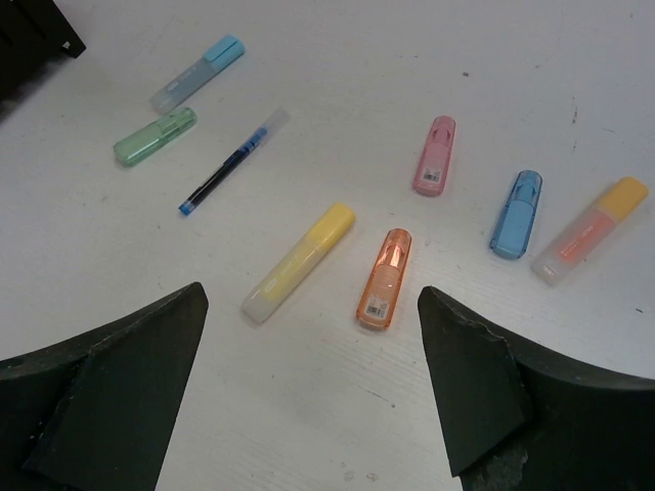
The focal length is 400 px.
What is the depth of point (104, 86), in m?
0.435
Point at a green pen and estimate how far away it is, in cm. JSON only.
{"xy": [141, 143], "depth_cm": 38.2}
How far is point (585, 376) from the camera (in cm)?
6.9
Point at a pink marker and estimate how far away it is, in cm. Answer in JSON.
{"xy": [435, 159], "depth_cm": 35.3}
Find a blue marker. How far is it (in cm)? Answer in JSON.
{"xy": [513, 230], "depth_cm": 32.0}
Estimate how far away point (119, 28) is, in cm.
47.2
